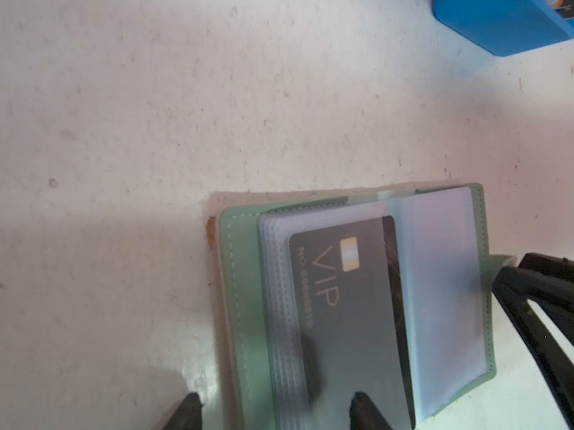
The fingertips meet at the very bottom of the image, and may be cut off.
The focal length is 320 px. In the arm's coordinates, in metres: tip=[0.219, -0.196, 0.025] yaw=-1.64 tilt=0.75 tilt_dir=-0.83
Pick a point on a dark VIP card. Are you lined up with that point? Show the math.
Dark VIP card: at (352, 306)
Spot straight below the gripper: (257, 404)
Offset right in the picture ≈ 0.036 m
Offset up in the picture ≈ 0.027 m
Picture right, in the arm's axes = (cos(yaw), sin(yaw)) = (cos(-1.64), sin(-1.64)) = (-0.069, -0.998)
Picture up, in the arm's axes = (-sin(yaw), cos(yaw)) = (0.998, -0.069)
Move = offset right × picture right + offset up × picture up = 0.036 × (-0.069, -0.998) + 0.027 × (0.998, -0.069) = (0.024, -0.038) m
New position = tip + move = (0.219, -0.196) + (0.024, -0.038) = (0.243, -0.234) m
Length of the move = √(0.024² + (-0.038)²) = 0.045 m
Lined up (within 0.02 m)? 0.045 ≥ 0.02, so no
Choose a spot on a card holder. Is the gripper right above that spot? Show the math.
Card holder: at (237, 321)
Spot straight below the gripper: (257, 404)
Offset right in the picture ≈ -0.006 m
Offset up in the picture ≈ 0.026 m
Picture right, in the arm's axes = (cos(yaw), sin(yaw)) = (cos(-1.64), sin(-1.64)) = (-0.069, -0.998)
Picture up, in the arm's axes = (-sin(yaw), cos(yaw)) = (0.998, -0.069)
Move = offset right × picture right + offset up × picture up = -0.006 × (-0.069, -0.998) + 0.026 × (0.998, -0.069) = (0.026, 0.004) m
New position = tip + move = (0.219, -0.196) + (0.026, 0.004) = (0.245, -0.192) m
Length of the move = √(0.026² + 0.004²) = 0.026 m
Lined up (within 0.02 m)? 0.026 ≥ 0.02, so no
